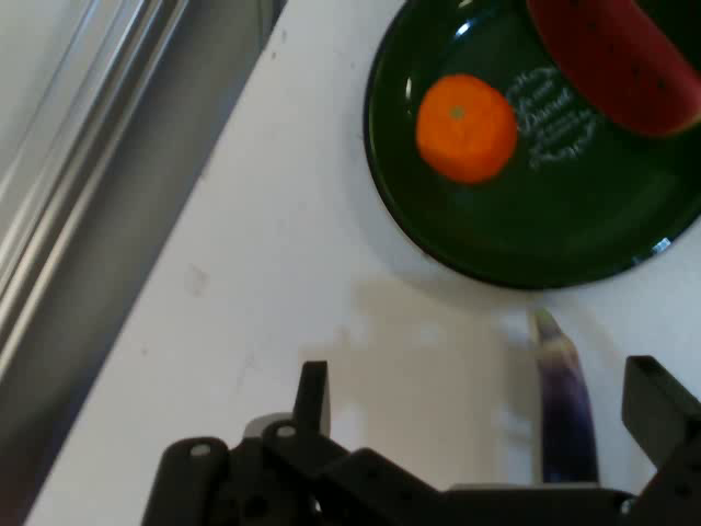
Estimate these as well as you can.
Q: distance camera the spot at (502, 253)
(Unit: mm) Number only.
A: 435
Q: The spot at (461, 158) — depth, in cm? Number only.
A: 41
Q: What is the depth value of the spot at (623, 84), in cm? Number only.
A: 39
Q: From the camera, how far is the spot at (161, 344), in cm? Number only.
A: 52
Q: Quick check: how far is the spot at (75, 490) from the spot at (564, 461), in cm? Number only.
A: 38
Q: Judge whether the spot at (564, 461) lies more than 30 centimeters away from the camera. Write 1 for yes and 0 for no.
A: 1
